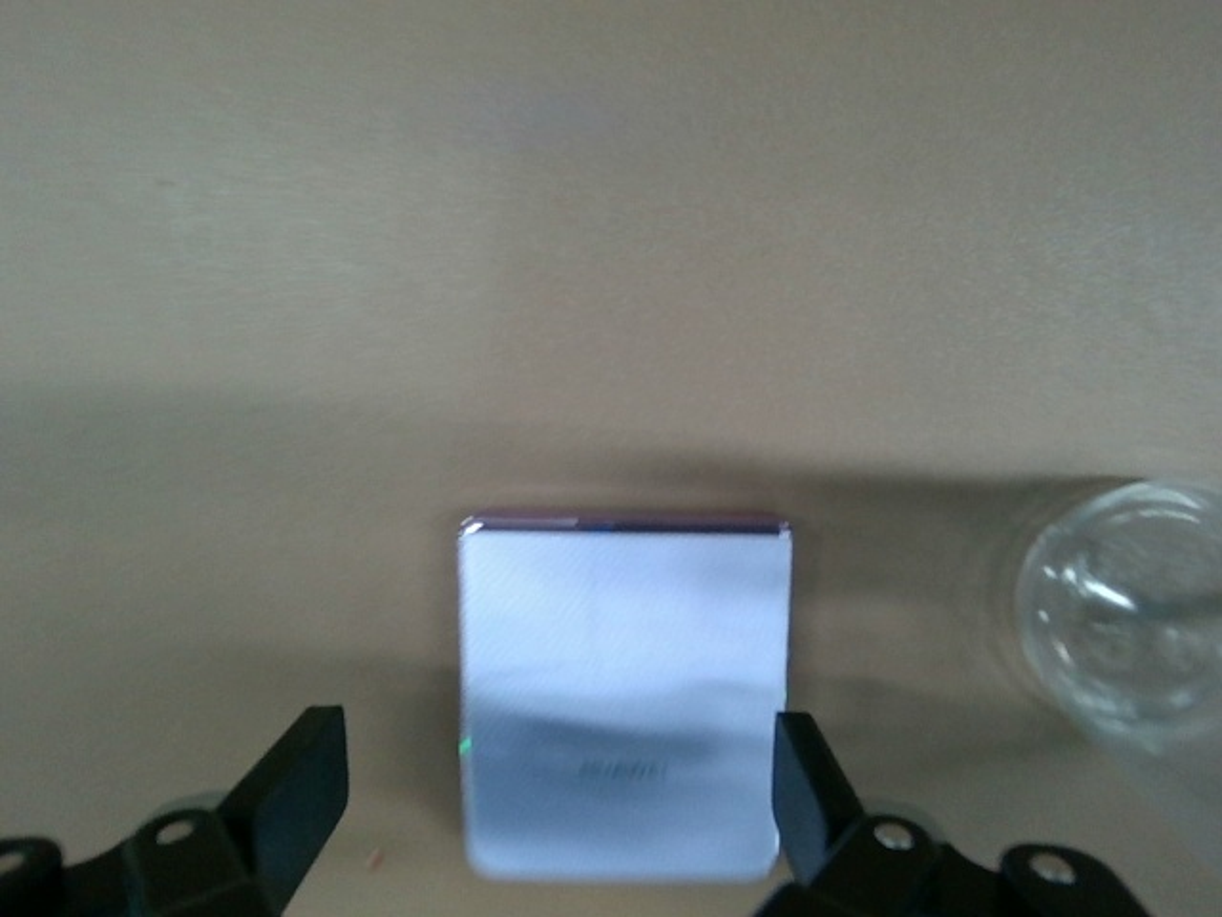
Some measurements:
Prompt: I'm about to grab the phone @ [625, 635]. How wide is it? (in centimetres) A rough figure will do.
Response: I'd estimate 8 cm.

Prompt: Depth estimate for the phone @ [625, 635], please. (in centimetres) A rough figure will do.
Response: I'd say 17 cm.

